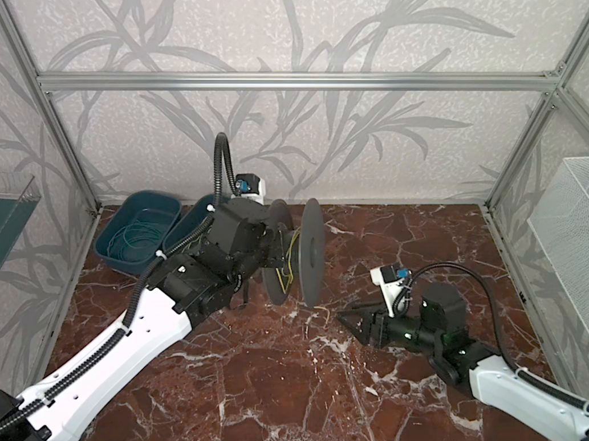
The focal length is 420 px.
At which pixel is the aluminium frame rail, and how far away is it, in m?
(556, 83), 0.962 m
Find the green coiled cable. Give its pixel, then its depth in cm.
(135, 240), 114.7 cm
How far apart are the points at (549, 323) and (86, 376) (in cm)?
106.6
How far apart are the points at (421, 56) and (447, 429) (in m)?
0.801
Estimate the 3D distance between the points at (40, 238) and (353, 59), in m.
0.855
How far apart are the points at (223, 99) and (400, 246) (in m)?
0.602
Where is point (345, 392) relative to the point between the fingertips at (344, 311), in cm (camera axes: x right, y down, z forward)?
1.2, 17.9, 5.6
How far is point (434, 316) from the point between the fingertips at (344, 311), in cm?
19.7
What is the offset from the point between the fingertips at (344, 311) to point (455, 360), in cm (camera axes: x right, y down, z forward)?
13.5, 4.0, -19.5
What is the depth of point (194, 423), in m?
0.845
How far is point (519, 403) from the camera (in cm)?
54.4
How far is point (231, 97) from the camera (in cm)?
102.9
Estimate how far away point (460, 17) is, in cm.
88.4
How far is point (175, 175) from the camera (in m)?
1.207
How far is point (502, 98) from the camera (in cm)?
103.3
